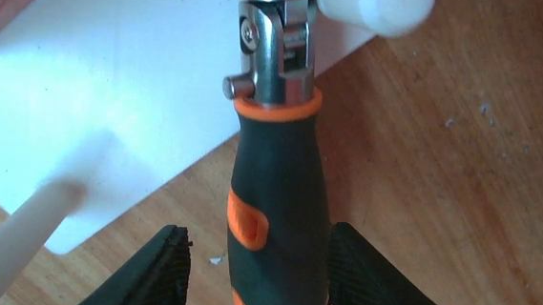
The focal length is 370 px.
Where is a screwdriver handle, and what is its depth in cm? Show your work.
Location: (277, 200)
Edges: (228, 218), (328, 216)
Apparent size = √((328 - 228)² + (218 - 216)²) = 100 px
Actual size ≈ 3.3 cm
Distance from the camera = focal length · actual size / apparent size = 370 · 3.3 / 100 = 12.2 cm
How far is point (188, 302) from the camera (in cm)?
17.3
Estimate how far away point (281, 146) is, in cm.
10.6
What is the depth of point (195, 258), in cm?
16.5
